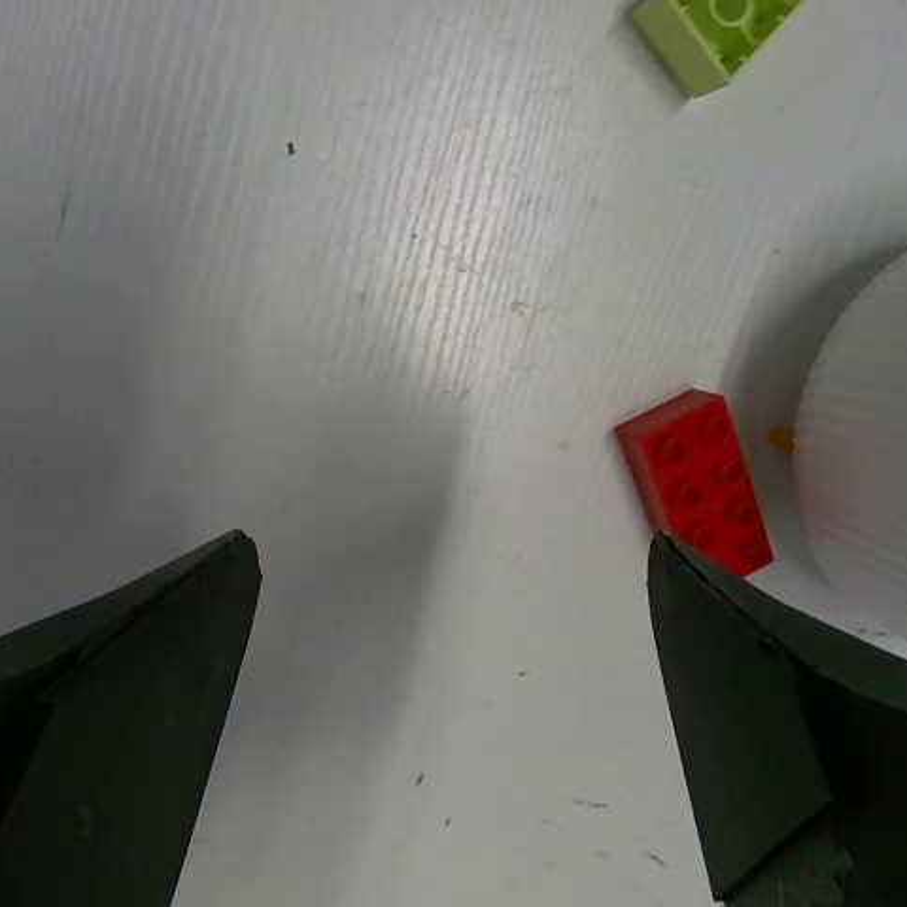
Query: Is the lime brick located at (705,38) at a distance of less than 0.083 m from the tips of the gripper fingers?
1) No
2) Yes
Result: 1
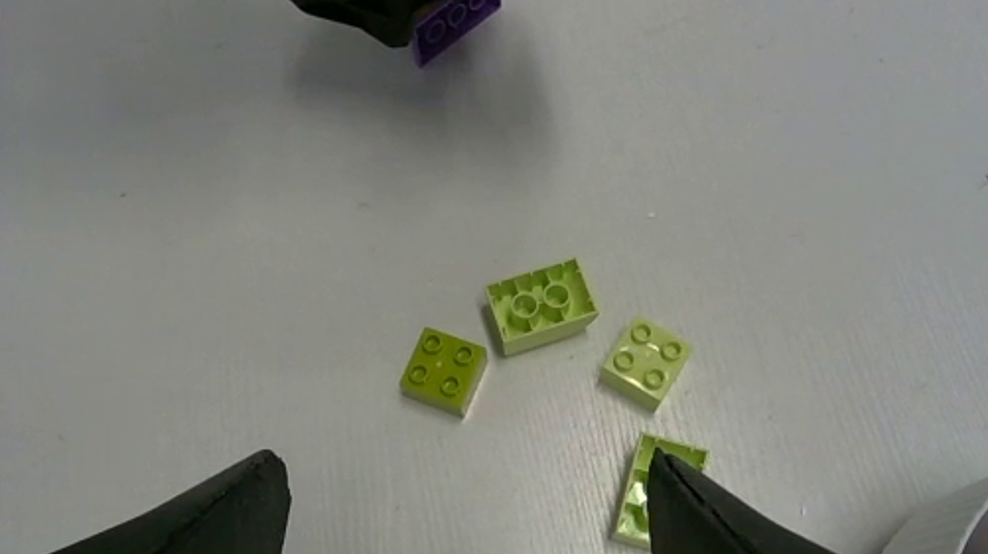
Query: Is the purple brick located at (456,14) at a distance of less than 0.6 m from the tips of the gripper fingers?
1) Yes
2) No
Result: 1
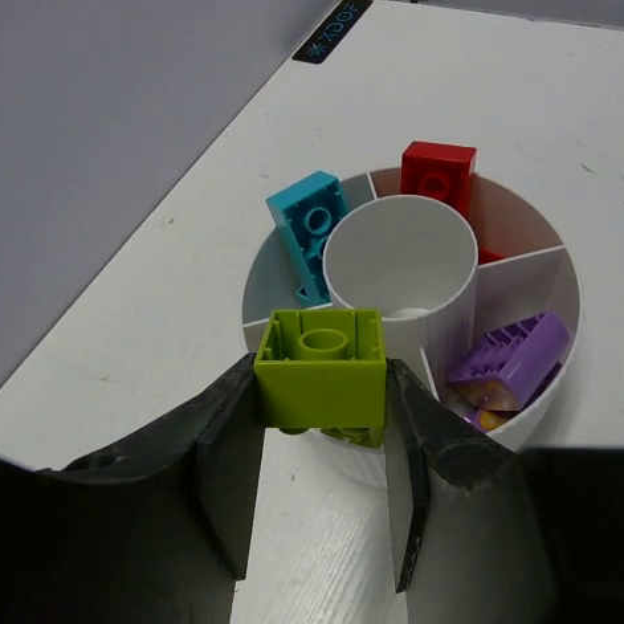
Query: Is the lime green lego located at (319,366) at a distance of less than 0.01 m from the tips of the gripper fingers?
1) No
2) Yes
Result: 1
